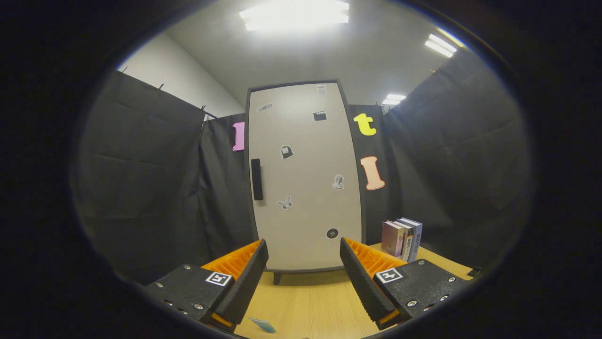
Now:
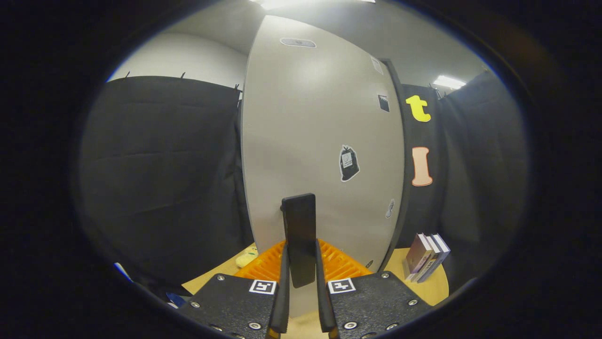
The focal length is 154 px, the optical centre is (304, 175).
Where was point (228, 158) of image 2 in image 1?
[194, 176]
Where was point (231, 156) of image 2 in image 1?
[196, 175]
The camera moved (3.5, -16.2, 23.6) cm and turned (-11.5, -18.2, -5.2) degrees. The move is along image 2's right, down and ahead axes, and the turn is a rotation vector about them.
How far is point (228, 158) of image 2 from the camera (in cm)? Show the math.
Match in image 1: (194, 176)
Lens distortion: too large to triangulate
Depth ~ 116.5 cm
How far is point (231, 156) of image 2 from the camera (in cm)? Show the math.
Match in image 1: (196, 175)
Lens distortion: too large to triangulate
Depth ~ 118.9 cm
